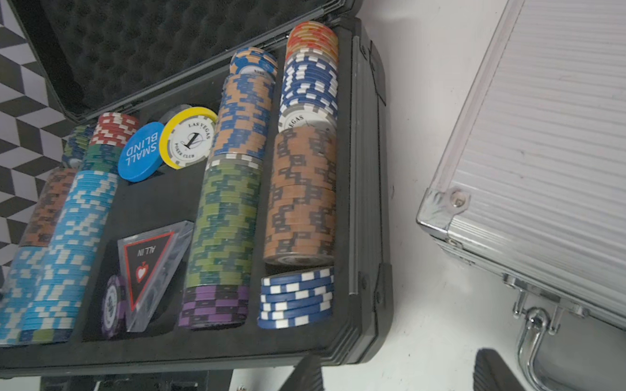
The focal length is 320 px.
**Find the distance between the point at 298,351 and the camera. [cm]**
15.7 centimeters, roughly.

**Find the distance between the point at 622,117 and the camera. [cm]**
11.2 centimeters, roughly.

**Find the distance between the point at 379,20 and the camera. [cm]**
28.7 centimeters, roughly.

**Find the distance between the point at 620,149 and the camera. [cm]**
10.9 centimeters, roughly.

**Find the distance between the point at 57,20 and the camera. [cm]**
39.1 centimeters, roughly.

